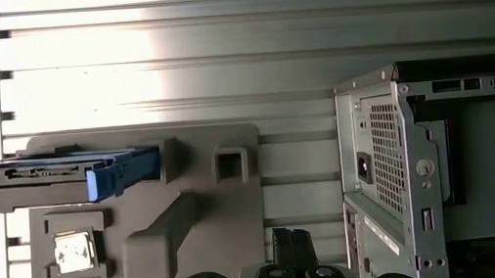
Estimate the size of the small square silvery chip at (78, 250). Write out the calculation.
Actual span ≈ 3.6 cm
Endpoints: (54, 254), (94, 249)
Apparent span = √((94 - 54)² + (254 - 249)²) = 40 px
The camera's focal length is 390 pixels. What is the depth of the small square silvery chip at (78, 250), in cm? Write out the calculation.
Depth = focal length × actual span / apparent span = 390 × 3.6 / 40 = 35.1 cm
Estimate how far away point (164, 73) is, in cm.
37.5
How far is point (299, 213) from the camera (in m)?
0.371
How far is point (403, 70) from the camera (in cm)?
20.5
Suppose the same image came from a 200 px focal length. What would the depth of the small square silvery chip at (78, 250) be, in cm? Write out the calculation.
Depth = focal length × actual span / apparent span = 200 × 3.6 / 40 = 18.0 cm
